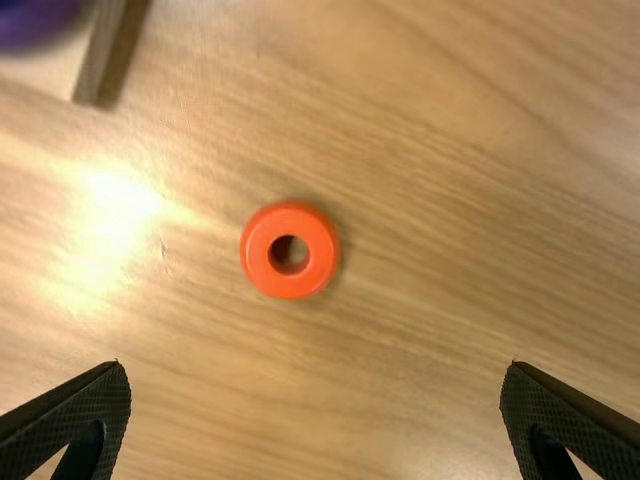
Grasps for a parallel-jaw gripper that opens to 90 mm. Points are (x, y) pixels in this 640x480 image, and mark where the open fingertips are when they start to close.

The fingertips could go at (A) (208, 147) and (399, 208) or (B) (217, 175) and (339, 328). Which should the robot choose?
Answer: B

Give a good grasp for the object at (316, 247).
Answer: [[220, 233], [358, 259]]

